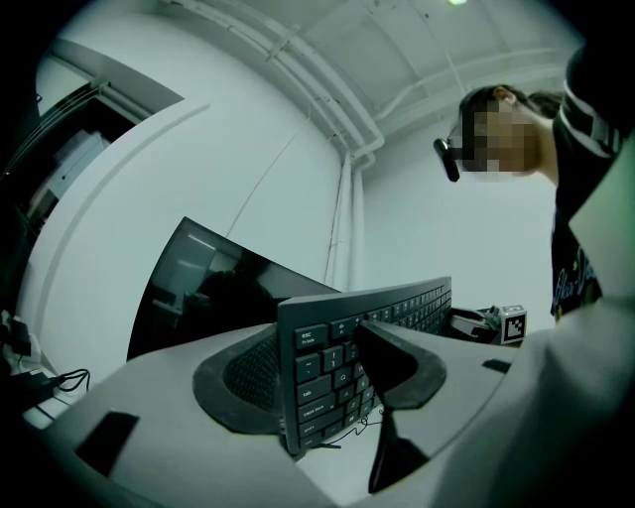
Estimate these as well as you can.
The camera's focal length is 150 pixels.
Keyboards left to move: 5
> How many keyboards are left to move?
There are 5 keyboards left to move.
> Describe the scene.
A gripper with dark jaws holds a black keyboard up on its side in a white room. A dark screen stands behind it, and a person with dark hair and a blurred face leans in at the right. White pipes run along the wall and ceiling.
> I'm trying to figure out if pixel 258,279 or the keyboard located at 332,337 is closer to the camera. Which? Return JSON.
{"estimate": "keyboard located at 332,337"}
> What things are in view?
Keyboard, gripper, monitor, person, pipes, cables, marker cube
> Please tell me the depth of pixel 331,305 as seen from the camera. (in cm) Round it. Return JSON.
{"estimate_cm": 9}
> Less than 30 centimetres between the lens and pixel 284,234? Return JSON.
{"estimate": false}
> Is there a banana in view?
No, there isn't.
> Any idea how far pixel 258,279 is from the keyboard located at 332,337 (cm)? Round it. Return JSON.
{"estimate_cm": 25}
